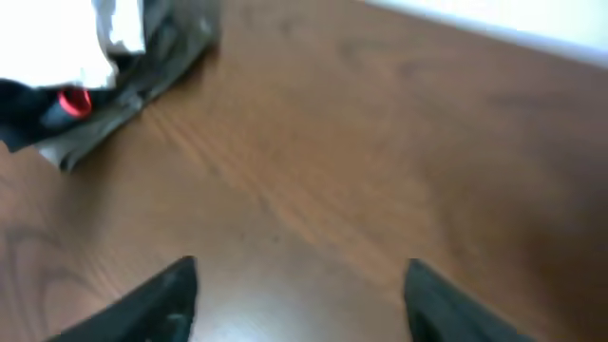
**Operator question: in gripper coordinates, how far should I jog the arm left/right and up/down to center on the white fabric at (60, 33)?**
Left by 25.7cm and up by 6.8cm

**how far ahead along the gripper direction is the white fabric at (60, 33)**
28.0cm

